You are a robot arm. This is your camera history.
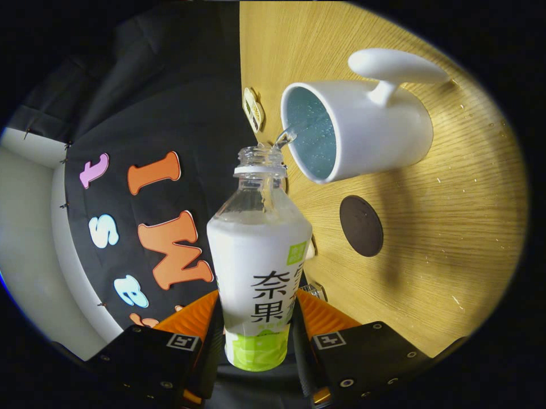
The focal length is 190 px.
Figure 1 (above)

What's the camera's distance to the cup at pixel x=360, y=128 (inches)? 2.7 inches
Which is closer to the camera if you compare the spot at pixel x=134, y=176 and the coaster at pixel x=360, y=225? the coaster at pixel x=360, y=225
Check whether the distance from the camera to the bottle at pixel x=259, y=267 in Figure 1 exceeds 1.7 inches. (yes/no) yes
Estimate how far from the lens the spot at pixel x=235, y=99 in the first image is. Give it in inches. 31.3 inches
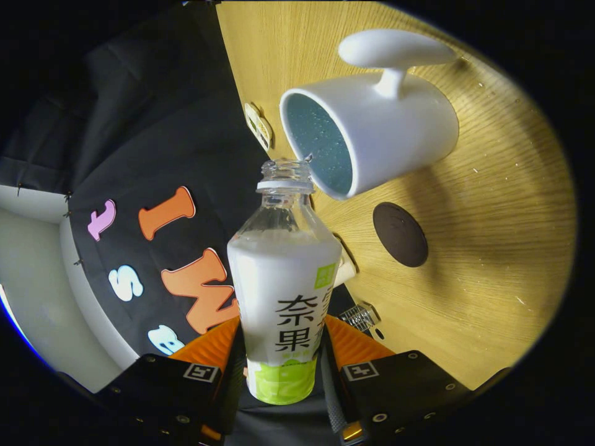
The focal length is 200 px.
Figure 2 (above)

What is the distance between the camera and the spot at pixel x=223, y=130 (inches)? 31.4 inches
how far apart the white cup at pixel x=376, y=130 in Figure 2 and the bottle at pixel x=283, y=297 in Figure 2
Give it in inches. 3.5 inches
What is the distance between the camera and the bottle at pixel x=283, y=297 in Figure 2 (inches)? 3.3 inches
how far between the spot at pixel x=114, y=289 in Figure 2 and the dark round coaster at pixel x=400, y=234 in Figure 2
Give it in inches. 48.5 inches
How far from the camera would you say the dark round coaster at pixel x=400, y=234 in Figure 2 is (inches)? 8.9 inches
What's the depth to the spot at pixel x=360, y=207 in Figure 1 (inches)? 8.8 inches
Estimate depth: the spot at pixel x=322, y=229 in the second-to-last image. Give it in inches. 15.3 inches
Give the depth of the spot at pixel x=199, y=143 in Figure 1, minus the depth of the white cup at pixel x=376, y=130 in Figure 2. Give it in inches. 27.2 inches
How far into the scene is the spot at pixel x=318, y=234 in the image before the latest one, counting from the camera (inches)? 16.3 inches
